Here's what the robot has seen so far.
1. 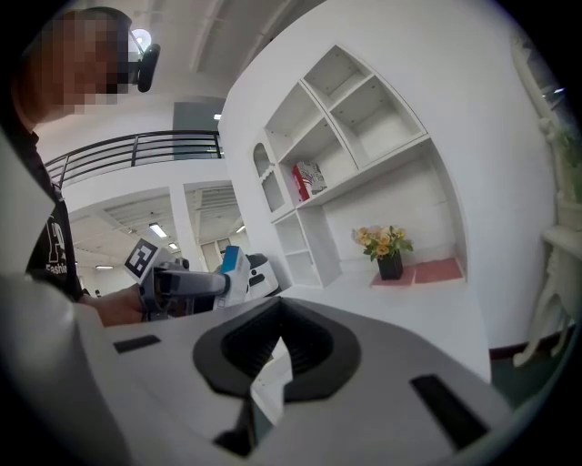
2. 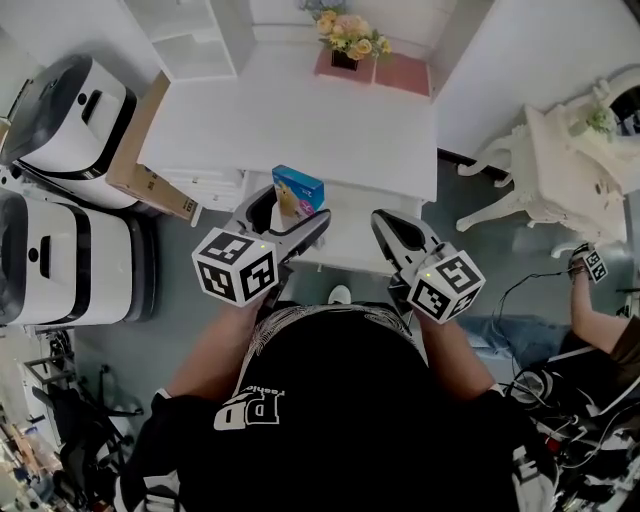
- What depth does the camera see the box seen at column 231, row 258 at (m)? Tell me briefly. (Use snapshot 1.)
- Close to 0.19 m.
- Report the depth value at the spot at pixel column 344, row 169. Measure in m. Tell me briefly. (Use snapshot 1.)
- I'd estimate 0.75 m.
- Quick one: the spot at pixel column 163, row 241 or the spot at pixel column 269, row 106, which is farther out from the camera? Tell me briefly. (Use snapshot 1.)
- Probably the spot at pixel column 163, row 241.
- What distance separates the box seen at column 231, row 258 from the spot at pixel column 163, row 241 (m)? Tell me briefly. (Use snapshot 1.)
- My estimate is 5.68 m.
